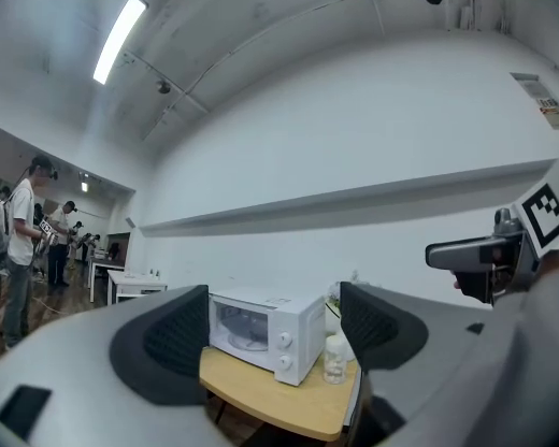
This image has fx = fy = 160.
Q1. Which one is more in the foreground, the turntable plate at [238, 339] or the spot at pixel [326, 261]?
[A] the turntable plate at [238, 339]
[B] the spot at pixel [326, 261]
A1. A

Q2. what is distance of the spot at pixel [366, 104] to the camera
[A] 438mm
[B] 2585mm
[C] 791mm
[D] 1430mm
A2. C

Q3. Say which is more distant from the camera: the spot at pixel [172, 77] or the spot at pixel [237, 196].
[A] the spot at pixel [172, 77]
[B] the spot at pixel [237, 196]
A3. A

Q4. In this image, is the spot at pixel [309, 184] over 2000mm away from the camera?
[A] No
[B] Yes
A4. A

